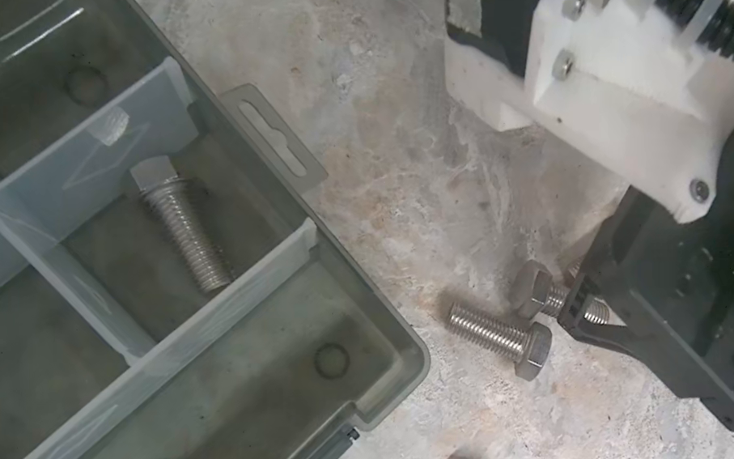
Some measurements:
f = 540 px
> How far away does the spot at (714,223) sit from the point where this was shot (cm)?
14.8 centimeters
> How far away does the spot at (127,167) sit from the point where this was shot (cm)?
24.2 centimeters
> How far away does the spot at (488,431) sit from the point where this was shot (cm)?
25.1 centimeters
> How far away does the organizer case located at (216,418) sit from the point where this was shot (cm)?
24.2 centimeters
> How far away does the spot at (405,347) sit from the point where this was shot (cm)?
23.5 centimeters
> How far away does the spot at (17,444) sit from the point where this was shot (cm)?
23.5 centimeters
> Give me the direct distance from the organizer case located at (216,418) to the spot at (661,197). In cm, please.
19.4 centimeters
